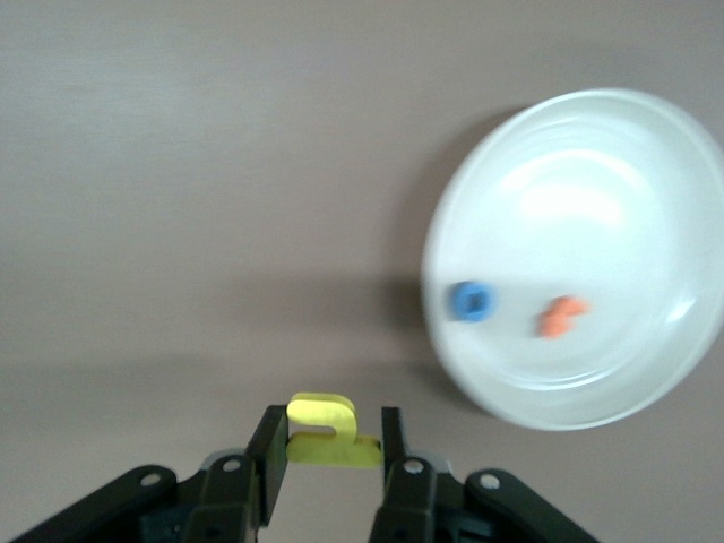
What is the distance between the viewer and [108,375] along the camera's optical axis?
0.243 meters

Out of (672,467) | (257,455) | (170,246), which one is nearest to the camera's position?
(257,455)

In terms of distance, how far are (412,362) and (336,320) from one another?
2.15 inches

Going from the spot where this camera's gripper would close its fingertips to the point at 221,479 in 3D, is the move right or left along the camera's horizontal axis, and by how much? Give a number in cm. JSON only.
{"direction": "left", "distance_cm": 2.6}

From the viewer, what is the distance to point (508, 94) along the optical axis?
0.830 feet

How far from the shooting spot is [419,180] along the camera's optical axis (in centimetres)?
25.2

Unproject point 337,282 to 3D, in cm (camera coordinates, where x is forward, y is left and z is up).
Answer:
(25.4, 1.6, -0.5)

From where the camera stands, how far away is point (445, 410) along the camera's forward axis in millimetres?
279

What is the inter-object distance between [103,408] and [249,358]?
0.086 meters

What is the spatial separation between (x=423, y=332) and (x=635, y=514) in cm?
22.0

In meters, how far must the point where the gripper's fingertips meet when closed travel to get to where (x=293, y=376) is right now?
0.101

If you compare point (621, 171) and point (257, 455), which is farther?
point (621, 171)

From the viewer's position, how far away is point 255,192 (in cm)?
24.0

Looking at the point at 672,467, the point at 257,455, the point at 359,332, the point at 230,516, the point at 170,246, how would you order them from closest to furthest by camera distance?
1. the point at 230,516
2. the point at 257,455
3. the point at 170,246
4. the point at 359,332
5. the point at 672,467

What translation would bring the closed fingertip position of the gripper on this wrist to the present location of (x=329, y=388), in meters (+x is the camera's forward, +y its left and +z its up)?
(0.101, 0.010, -0.010)

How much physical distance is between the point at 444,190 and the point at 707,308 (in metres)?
0.186

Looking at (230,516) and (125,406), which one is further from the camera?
(125,406)

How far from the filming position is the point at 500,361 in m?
0.272

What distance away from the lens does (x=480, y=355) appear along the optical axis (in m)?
0.267

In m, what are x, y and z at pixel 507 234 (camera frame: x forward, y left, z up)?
(0.260, -0.085, 0.023)

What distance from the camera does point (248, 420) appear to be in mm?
260

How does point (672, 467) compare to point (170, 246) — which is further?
point (672, 467)

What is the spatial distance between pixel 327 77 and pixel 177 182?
3.89 inches

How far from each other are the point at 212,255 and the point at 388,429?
149 mm

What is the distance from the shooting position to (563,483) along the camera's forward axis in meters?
0.303

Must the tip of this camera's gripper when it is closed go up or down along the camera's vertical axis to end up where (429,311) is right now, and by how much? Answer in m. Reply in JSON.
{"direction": "up", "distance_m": 0.036}

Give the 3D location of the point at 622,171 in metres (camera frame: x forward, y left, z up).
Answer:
(0.265, -0.157, 0.062)
